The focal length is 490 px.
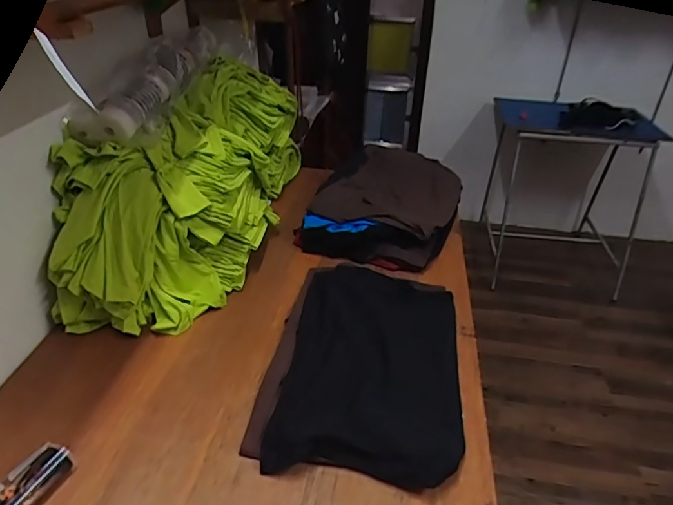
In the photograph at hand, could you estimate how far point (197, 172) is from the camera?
3.476 feet

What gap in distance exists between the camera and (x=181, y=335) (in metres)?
1.035

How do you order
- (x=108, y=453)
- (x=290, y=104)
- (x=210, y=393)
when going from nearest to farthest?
(x=108, y=453) → (x=210, y=393) → (x=290, y=104)

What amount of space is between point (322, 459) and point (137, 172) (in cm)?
66.2

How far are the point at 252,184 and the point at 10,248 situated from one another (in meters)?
0.543

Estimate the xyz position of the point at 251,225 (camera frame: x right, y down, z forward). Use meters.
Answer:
(-0.213, -0.067, 1.235)

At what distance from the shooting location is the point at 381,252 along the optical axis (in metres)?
1.297

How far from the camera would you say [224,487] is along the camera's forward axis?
78.1cm

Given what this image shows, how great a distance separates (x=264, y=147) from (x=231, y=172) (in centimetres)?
32.6

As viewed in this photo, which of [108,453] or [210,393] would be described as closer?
[108,453]

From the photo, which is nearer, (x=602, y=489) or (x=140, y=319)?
(x=140, y=319)

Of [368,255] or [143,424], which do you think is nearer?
[143,424]

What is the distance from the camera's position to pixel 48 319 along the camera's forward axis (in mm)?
1028

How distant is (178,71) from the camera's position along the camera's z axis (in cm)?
121.6

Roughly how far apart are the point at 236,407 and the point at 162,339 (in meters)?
0.244

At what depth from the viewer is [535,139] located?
96.96 inches

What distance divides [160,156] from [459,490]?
855 millimetres

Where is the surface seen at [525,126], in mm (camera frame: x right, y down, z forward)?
(929, -621, 2437)

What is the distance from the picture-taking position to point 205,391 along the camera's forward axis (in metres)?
0.931

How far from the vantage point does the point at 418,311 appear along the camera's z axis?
1.136 metres

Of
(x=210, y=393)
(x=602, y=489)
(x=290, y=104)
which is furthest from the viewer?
(x=602, y=489)

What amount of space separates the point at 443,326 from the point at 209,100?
0.805 m

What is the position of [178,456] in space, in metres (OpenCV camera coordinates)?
(-0.262, 0.338, 0.820)
